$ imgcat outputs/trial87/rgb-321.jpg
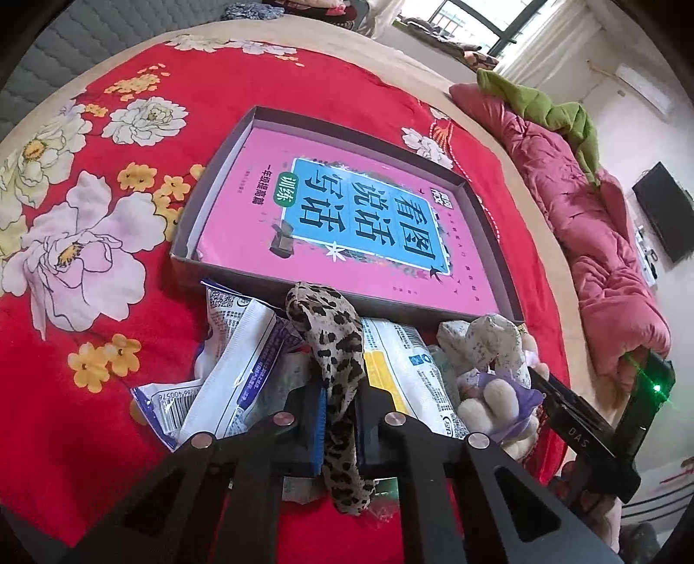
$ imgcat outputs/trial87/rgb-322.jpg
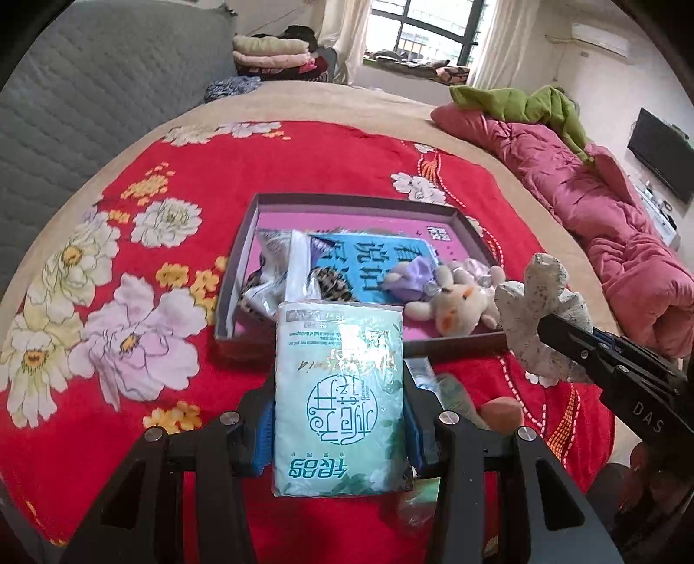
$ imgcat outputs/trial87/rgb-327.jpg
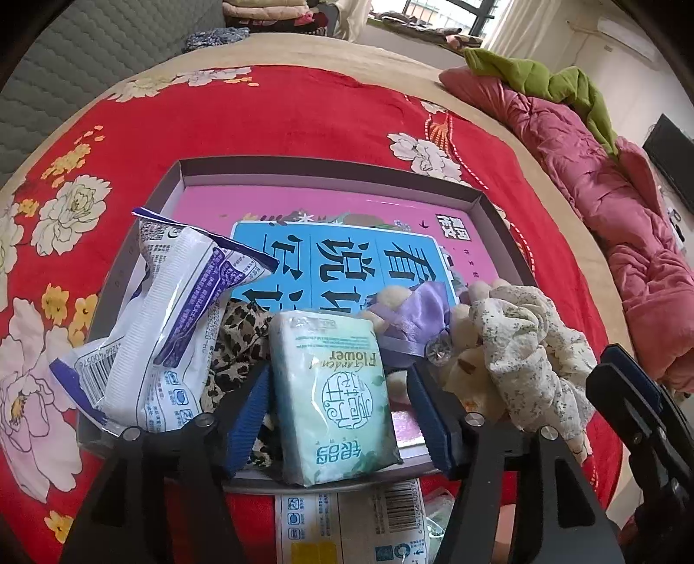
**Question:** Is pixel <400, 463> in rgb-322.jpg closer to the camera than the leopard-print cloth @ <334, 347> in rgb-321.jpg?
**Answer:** Yes

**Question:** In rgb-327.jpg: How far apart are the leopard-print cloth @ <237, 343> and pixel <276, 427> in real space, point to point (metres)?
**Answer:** 0.043 meters

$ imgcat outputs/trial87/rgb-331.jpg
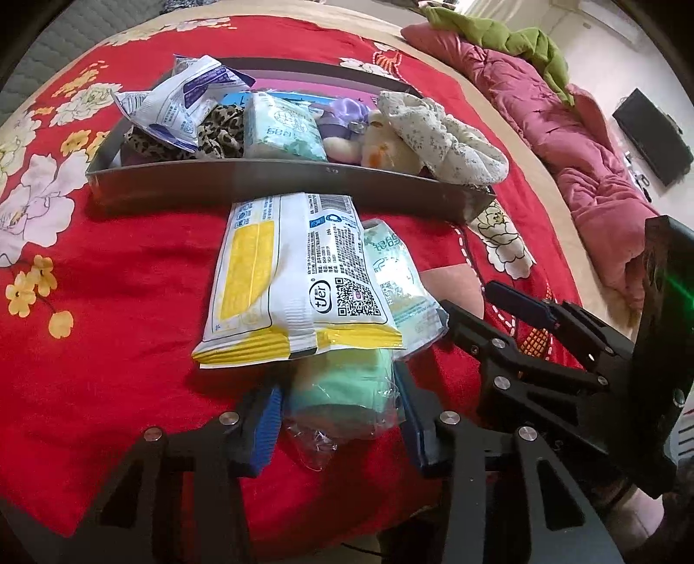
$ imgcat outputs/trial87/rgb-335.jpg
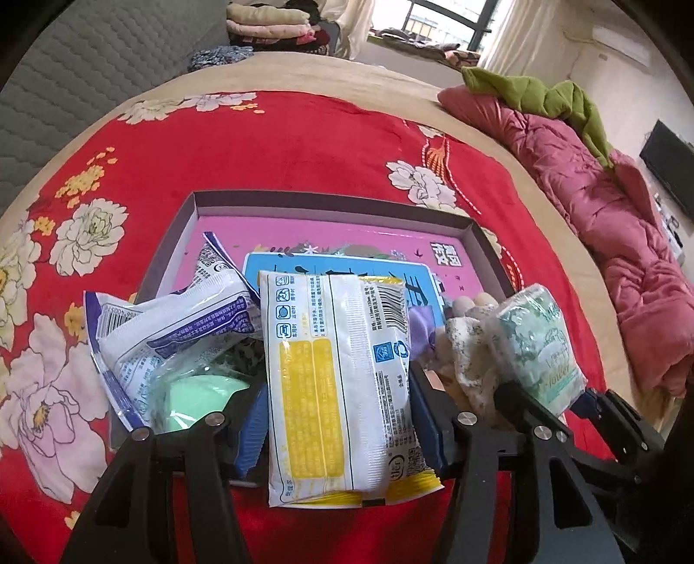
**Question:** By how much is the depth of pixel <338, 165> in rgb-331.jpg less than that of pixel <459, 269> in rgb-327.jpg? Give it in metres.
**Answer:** 0.070 meters

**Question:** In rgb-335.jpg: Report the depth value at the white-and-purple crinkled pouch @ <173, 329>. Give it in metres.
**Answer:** 0.101 meters

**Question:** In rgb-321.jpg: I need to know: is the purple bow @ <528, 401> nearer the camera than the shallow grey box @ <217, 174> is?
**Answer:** Yes

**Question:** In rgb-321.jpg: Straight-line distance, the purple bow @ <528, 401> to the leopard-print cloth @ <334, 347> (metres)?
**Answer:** 0.134 meters

